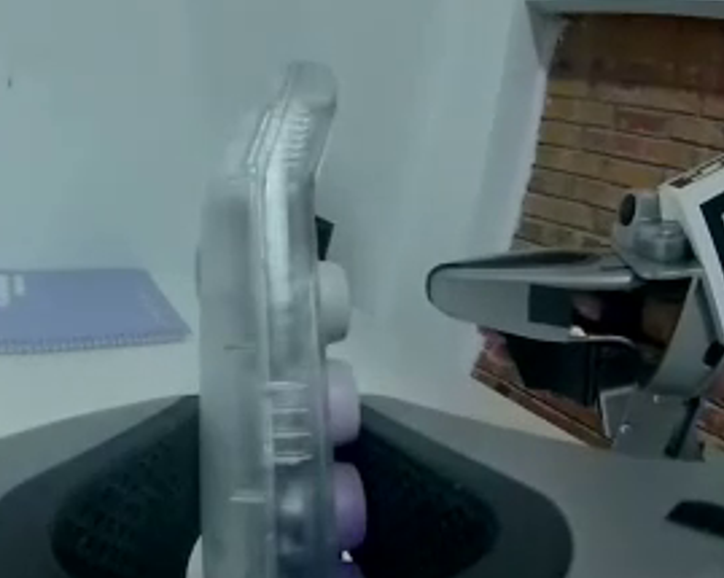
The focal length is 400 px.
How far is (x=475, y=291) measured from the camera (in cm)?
22.7

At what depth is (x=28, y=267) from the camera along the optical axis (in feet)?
1.412

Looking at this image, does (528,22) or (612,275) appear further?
(528,22)

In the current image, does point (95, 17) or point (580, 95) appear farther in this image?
point (580, 95)

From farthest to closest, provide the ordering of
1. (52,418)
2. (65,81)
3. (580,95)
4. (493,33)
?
(580,95) > (493,33) > (65,81) > (52,418)

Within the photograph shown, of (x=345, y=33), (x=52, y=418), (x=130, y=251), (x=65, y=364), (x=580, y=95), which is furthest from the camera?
(x=580, y=95)

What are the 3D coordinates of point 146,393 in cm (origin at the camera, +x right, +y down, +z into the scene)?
(-19.8, 10.7, 35.3)

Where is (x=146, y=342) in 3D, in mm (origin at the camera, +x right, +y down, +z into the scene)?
(-235, 68, 416)

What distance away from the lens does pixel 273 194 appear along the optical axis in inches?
2.94

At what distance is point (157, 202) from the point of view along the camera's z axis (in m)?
0.534

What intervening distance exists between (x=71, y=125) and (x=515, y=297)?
52.3 centimetres

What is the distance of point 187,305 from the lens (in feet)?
1.721

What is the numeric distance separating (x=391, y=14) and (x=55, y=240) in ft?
2.494

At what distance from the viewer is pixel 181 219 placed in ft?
1.886

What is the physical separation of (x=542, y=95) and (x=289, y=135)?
44.52 inches

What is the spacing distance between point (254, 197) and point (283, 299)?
2.0 centimetres

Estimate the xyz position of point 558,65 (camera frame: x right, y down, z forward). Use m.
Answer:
(0.538, -0.550, 0.943)

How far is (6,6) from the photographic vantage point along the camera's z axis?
27.9 cm

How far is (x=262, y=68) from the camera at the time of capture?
0.567 meters

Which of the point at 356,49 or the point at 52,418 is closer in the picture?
the point at 52,418

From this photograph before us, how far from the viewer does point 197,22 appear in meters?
0.461

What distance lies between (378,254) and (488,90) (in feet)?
1.511

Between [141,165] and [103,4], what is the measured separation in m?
0.230
